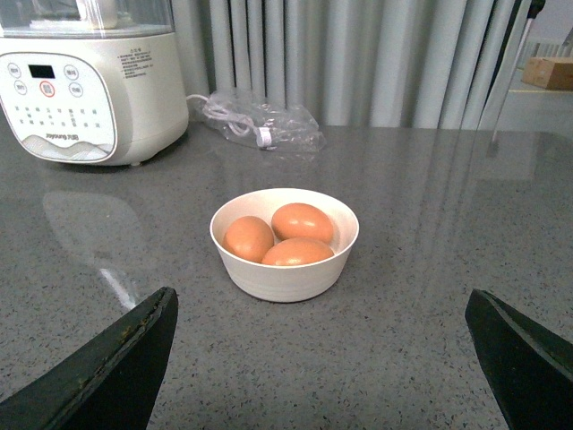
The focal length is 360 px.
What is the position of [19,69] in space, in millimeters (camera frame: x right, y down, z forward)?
(-312, -175, 411)

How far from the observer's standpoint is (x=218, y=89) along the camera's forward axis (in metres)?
0.675

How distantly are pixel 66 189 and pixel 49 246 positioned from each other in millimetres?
132

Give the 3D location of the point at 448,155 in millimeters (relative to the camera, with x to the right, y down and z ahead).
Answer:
(253, -100, 555)

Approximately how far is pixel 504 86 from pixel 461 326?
559mm

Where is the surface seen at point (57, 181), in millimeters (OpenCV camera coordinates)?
(-302, -50, 465)

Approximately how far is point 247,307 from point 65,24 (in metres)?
0.415

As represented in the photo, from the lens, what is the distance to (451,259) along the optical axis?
1.062 feet

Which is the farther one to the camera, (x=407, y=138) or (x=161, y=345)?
(x=407, y=138)

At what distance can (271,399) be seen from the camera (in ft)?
0.680

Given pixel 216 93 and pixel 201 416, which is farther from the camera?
pixel 216 93

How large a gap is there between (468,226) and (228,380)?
28.9 cm

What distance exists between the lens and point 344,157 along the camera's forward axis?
54.7 cm

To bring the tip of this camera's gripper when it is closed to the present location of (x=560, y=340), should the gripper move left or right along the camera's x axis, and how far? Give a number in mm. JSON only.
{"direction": "right", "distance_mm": 51}

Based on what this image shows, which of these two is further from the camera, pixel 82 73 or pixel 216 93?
pixel 216 93

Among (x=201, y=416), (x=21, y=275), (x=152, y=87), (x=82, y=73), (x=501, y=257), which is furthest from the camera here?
(x=152, y=87)

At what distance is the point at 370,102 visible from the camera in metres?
0.690

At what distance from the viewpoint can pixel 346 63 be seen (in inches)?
25.08

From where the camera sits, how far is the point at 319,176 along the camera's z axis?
484mm

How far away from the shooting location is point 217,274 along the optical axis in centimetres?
30.3

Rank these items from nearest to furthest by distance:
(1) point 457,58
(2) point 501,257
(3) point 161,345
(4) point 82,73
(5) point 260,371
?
(3) point 161,345 → (5) point 260,371 → (2) point 501,257 → (4) point 82,73 → (1) point 457,58

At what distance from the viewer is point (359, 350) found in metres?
0.237

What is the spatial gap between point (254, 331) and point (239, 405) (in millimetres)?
54

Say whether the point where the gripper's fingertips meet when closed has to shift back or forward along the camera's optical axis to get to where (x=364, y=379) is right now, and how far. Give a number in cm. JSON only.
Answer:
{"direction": "forward", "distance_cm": 11.8}

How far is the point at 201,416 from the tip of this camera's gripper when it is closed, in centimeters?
14.4

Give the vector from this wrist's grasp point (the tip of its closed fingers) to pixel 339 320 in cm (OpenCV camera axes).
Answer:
(3.0, 5.1, 15.9)

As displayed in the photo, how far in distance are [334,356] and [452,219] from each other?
0.229 m
